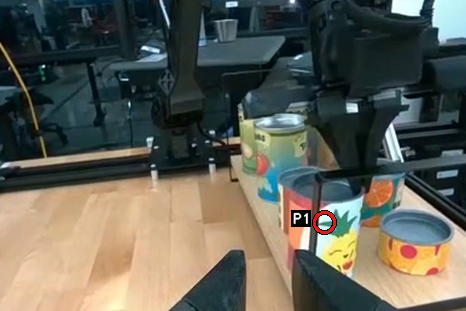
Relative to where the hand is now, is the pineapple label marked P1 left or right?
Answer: The lateral correction needed for the pineapple label marked P1 is to the right.
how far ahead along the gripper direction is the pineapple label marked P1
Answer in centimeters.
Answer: Looking down the gripper's axis, the fingertips are behind the pineapple label marked P1 by 19 centimeters.
